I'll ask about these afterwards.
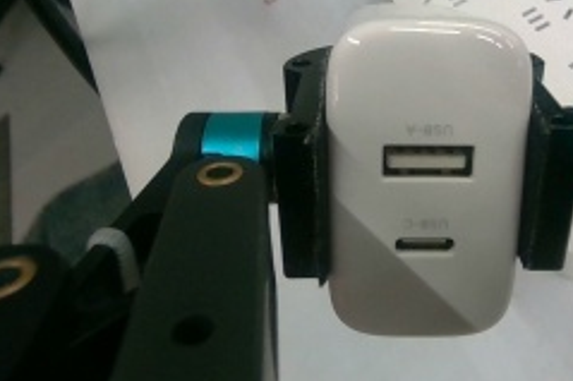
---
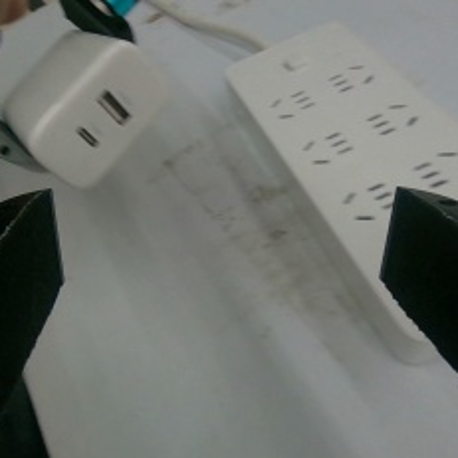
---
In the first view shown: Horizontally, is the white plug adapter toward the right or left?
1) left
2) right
2)
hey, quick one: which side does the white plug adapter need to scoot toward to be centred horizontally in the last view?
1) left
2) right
2)
